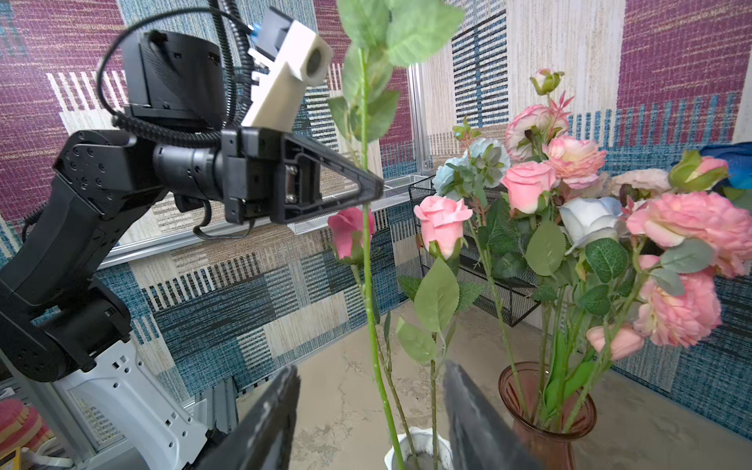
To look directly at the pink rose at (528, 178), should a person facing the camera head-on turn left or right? left
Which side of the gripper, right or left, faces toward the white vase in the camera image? right
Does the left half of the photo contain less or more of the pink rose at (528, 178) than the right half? less
